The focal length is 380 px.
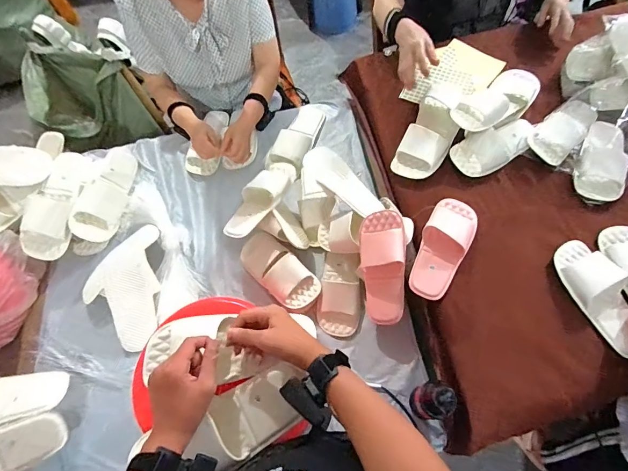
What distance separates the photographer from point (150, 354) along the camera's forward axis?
2.045ft

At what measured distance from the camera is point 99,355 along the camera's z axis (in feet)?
2.94

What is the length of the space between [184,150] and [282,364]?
0.80m

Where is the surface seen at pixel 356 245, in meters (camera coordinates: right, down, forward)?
(0.100, 0.021, 0.841)

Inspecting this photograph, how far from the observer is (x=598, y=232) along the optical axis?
75.6 centimetres

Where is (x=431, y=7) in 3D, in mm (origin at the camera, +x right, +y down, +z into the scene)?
(377, -725, 1165)

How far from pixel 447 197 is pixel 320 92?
1479 mm

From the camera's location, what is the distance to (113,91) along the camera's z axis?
1.38 meters

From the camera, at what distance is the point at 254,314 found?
57.1 cm

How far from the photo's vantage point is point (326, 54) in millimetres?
2221

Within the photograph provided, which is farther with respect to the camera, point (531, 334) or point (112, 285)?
point (112, 285)

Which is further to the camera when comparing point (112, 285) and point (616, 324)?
point (112, 285)

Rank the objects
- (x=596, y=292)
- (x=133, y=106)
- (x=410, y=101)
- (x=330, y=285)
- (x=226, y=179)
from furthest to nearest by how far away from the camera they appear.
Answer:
(x=133, y=106) > (x=226, y=179) > (x=410, y=101) > (x=330, y=285) > (x=596, y=292)

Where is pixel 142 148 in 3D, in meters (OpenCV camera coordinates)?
(-0.503, -0.259, 1.150)

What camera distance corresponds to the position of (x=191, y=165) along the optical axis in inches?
43.48

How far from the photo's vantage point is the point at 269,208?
0.89m

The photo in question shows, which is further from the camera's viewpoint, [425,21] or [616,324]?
[425,21]

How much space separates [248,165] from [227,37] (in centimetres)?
36.0

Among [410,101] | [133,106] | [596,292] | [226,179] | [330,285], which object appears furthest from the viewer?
[133,106]

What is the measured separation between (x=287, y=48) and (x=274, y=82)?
1.37 metres

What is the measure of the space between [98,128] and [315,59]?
130.1 cm

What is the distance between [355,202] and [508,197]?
1.152ft

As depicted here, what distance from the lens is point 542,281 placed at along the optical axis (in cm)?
73.9
